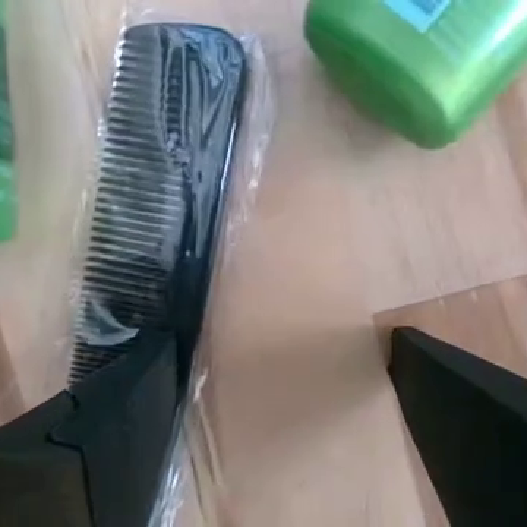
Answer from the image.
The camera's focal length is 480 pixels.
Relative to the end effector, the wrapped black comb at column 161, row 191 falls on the left.
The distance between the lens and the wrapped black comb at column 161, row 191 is 3.4 inches.
